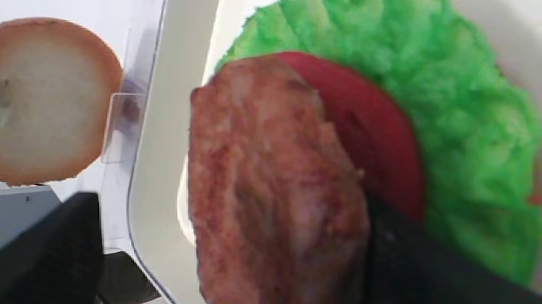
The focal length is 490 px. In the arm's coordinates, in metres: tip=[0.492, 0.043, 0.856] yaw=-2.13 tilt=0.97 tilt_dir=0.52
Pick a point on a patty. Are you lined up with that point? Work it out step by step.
Patty: at (278, 218)
Where the gripper would land if lowered straight down: (222, 222)
Gap right in the image ≈ 0.022 m
Gap up in the image ≈ 0.004 m
Image right, in the arm's axes = (cos(yaw), sin(yaw)) = (cos(-2.13), sin(-2.13)) = (-0.531, -0.848)
Image up, in the arm's axes = (-sin(yaw), cos(yaw)) = (0.848, -0.531)
Move = gap right * image right + gap up * image up = 0.022 * (-0.531, -0.848) + 0.004 * (0.848, -0.531) = (-0.008, -0.021) m
New position = tip + move = (0.492, 0.043) + (-0.008, -0.021) = (0.484, 0.022) m
Distance to move = sqrt((-0.008)^2 + (-0.021)^2) = 0.022 m
Lined up (within 0.02 m)? 0.022 >= 0.02, so no
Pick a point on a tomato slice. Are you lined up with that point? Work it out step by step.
Tomato slice: at (382, 148)
Where the gripper would land if lowered straight down: (222, 222)
Gap right in the image ≈ 0.025 m
Gap up in the image ≈ 0.019 m
Image right, in the arm's axes = (cos(yaw), sin(yaw)) = (cos(-2.13), sin(-2.13)) = (-0.531, -0.848)
Image up, in the arm's axes = (-sin(yaw), cos(yaw)) = (0.848, -0.531)
Move = gap right * image right + gap up * image up = 0.025 * (-0.531, -0.848) + 0.019 * (0.848, -0.531) = (0.003, -0.031) m
New position = tip + move = (0.492, 0.043) + (0.003, -0.031) = (0.495, 0.012) m
Distance to move = sqrt(0.003^2 + (-0.031)^2) = 0.031 m
Lined up (within 0.02 m)? 0.031 >= 0.02, so no
